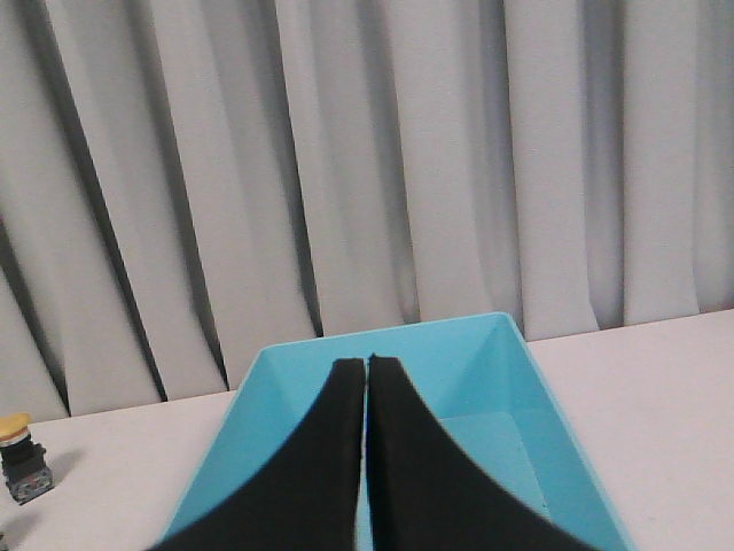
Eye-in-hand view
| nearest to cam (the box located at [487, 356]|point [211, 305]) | The box located at [487, 356]. |
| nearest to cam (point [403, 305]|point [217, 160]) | Point [217, 160]. |
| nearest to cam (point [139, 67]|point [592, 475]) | Point [592, 475]. |
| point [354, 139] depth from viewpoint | 612mm. |
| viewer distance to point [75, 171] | 628mm. |
